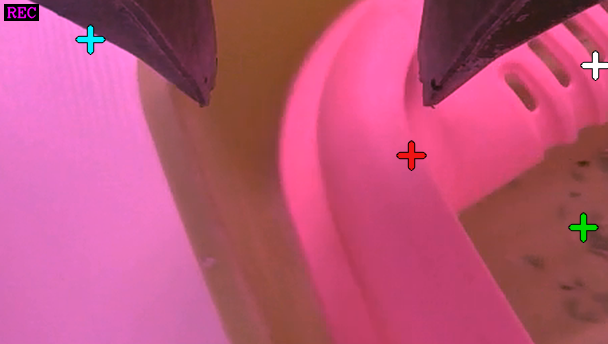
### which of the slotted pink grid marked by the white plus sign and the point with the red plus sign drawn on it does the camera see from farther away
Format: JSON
{"answer": "slotted pink grid marked by the white plus sign"}

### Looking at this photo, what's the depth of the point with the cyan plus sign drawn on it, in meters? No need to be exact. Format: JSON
{"answer_m": 0.24}

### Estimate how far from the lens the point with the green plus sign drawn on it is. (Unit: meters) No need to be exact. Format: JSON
{"answer_m": 0.22}

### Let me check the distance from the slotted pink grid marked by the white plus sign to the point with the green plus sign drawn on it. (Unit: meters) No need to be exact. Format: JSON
{"answer_m": 0.06}

